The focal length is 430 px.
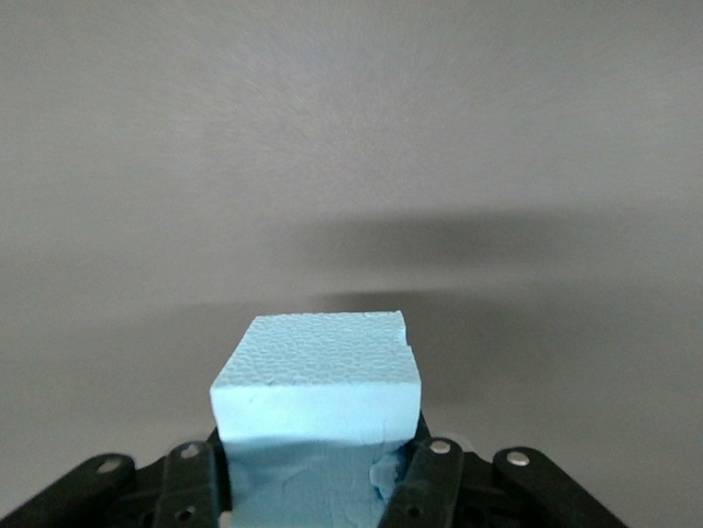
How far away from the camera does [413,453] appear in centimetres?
12.1

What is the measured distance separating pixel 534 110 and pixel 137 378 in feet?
0.95

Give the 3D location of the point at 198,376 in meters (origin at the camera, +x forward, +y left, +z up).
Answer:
(0.272, 0.100, -0.069)

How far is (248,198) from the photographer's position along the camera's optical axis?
24.5 cm

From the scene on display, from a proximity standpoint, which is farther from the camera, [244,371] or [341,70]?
[341,70]

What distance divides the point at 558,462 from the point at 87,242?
1.087 feet

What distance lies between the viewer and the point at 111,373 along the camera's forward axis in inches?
10.73

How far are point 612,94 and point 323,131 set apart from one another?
15.8 centimetres

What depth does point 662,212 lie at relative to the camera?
24.3 centimetres

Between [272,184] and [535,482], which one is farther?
[272,184]

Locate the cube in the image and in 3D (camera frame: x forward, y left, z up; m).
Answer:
(319, 402), at (0.114, 0.010, -0.036)

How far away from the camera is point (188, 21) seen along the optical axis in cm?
22.4

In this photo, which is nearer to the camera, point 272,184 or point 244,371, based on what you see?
point 244,371

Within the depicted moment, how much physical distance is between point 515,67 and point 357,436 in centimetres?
20.8

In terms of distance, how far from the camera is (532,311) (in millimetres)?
258

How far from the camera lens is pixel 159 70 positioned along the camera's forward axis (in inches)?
9.05

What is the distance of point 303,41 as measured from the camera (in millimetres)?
225

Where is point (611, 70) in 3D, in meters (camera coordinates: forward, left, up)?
(0.226, -0.138, 0.106)
